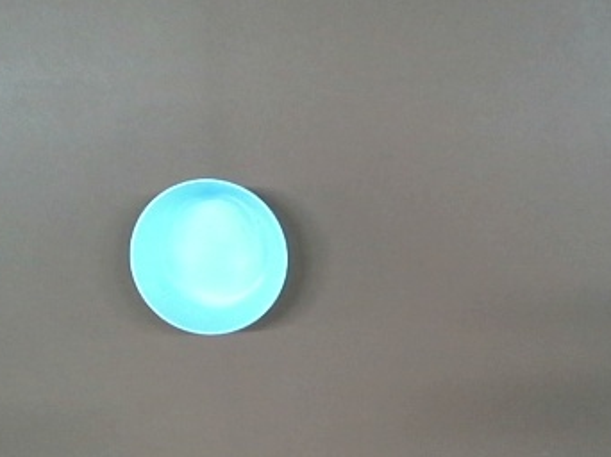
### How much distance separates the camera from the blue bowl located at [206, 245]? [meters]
0.561 meters

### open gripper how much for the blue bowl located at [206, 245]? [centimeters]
12.0 centimeters

